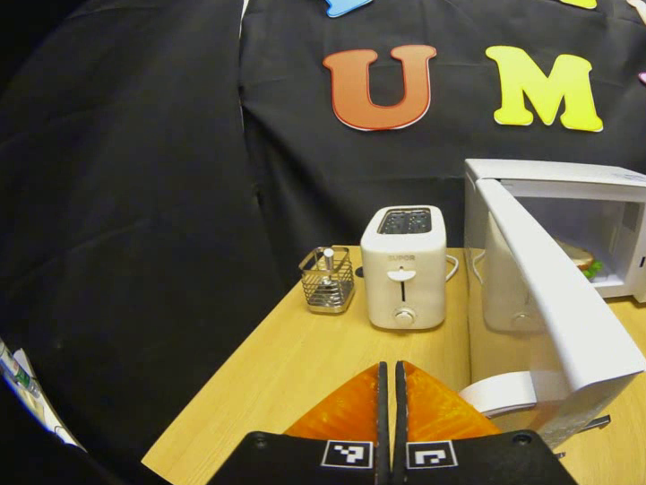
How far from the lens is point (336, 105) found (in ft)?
2.24

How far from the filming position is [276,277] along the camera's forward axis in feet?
2.85

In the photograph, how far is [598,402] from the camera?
5.3 cm

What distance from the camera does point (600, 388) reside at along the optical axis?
0.05 metres

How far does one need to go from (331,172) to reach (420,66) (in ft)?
1.35

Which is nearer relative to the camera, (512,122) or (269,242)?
(512,122)

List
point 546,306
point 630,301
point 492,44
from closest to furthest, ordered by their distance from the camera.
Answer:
point 546,306, point 630,301, point 492,44

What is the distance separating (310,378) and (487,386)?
11.09 inches

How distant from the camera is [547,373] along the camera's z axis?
7.5 cm

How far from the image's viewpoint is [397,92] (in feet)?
2.10

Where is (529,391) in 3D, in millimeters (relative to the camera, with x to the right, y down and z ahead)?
(86, 77, 86)

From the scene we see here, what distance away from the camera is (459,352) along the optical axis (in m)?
0.33

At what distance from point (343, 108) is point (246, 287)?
0.61 meters

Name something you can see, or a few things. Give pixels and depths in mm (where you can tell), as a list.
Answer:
- white toaster [403,268]: 351 mm
- wire caddy [327,279]

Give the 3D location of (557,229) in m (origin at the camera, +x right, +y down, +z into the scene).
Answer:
(0.458, -0.033, 0.426)

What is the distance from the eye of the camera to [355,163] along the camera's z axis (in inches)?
28.56

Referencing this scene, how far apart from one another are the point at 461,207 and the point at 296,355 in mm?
581

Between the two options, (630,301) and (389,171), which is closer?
(630,301)
